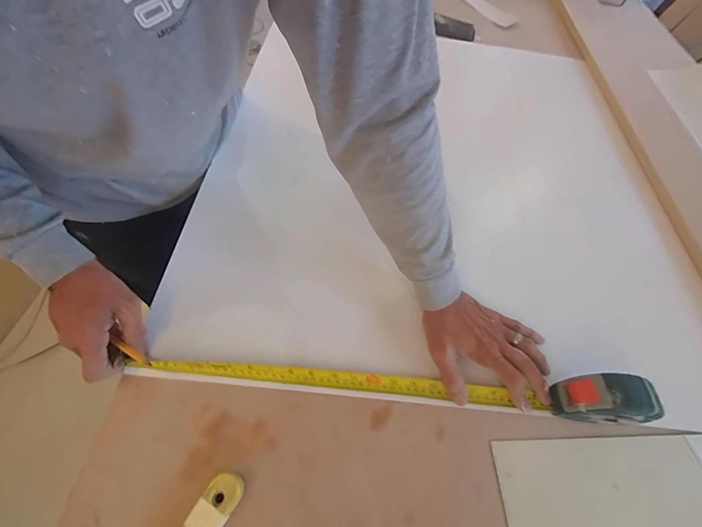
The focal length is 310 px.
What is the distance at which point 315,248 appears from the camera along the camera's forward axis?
0.51 meters

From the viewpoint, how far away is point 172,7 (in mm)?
201

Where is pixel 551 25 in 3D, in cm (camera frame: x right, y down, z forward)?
(63.0, -74.7, 96.0)

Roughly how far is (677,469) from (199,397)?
0.58 m

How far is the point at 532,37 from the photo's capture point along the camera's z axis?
3.137 feet

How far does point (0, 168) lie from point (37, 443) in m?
1.37

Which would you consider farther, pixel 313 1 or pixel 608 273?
pixel 608 273

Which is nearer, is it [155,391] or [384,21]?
[384,21]

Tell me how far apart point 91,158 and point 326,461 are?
1.410 feet

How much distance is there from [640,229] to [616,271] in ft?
0.30

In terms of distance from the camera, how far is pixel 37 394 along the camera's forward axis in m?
1.17

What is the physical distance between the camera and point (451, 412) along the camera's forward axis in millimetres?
381

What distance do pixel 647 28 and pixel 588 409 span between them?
132.2 centimetres

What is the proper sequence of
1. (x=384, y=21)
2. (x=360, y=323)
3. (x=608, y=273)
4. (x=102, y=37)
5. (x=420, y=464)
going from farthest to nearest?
(x=608, y=273), (x=360, y=323), (x=420, y=464), (x=384, y=21), (x=102, y=37)

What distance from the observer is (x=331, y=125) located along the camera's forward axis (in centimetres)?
30.4

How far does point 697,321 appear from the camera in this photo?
1.607ft

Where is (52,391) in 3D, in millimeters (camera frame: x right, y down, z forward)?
(-1169, 500, 1198)

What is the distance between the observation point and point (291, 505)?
0.32 m

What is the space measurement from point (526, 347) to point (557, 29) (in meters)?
1.08

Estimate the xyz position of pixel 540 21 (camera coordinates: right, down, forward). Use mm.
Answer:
(610, -777, 984)

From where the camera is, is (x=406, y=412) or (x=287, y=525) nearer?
(x=287, y=525)

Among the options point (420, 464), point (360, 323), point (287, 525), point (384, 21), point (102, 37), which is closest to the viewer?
point (102, 37)

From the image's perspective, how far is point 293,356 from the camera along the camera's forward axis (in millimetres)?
404
